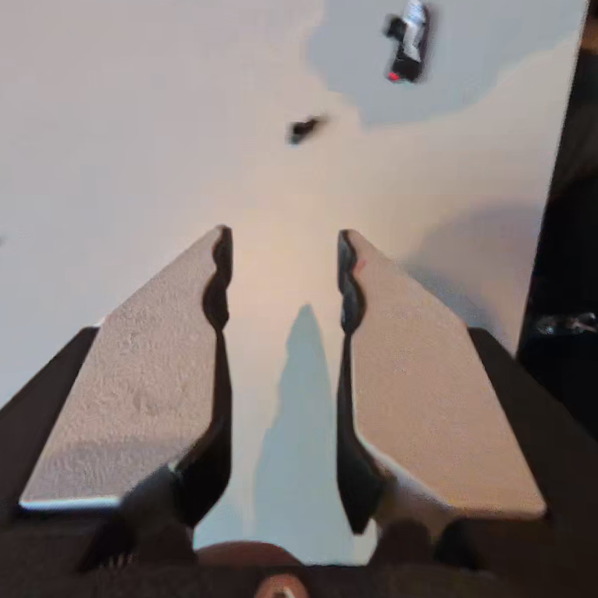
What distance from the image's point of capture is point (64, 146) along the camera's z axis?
20.3cm

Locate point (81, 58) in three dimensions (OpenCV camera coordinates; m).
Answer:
(-0.102, -0.113, 0.212)

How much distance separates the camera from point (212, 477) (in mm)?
75

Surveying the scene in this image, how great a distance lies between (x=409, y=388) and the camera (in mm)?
82

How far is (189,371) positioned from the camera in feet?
0.28

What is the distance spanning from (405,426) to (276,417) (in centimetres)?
12.7

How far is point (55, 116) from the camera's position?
0.673ft

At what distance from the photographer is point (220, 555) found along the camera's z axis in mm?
184

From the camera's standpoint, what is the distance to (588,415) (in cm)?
23.6

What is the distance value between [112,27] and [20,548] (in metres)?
0.23

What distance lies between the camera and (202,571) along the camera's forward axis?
2.11 inches

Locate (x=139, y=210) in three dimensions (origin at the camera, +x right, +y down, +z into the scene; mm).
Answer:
(-71, -39, 203)

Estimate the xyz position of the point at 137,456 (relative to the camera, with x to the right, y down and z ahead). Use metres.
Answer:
(-0.024, 0.023, 0.070)

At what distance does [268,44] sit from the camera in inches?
8.94
